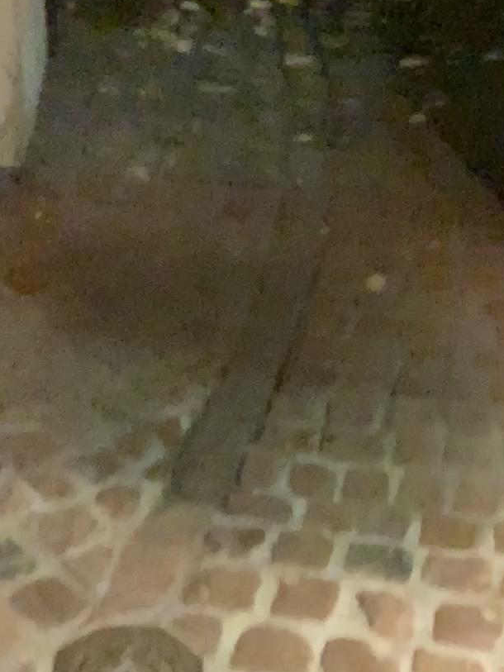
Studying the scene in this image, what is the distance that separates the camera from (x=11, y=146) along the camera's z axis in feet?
9.62

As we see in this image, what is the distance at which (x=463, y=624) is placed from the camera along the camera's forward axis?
1783 millimetres

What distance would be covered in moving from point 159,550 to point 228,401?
43 centimetres

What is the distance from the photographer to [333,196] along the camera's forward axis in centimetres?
307

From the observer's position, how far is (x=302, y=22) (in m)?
4.15

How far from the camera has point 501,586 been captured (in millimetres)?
1856

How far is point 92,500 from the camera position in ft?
6.55

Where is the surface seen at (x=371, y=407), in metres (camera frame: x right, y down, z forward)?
(0.20, 0.12, 2.28)

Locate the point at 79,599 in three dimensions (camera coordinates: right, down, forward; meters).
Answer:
(-0.24, 0.36, 1.80)

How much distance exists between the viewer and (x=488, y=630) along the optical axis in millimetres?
1775

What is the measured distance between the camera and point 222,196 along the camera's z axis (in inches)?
118

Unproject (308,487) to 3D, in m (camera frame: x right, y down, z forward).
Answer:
(0.09, 0.24, 2.06)

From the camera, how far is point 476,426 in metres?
2.23
